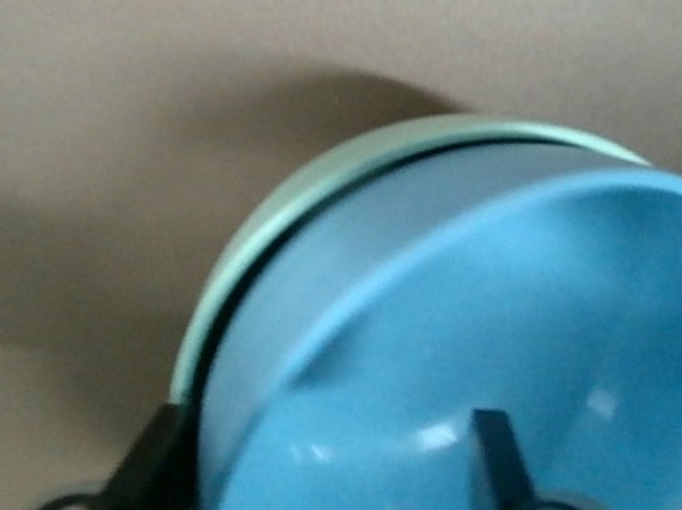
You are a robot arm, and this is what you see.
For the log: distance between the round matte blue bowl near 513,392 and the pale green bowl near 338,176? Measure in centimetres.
Approximately 9.2cm.

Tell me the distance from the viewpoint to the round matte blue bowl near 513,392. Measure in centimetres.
Approximately 20.9cm.

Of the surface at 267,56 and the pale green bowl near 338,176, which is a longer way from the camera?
The surface at 267,56.

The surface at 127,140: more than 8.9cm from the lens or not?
Yes.

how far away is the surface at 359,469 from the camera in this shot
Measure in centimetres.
Approximately 20.3cm.

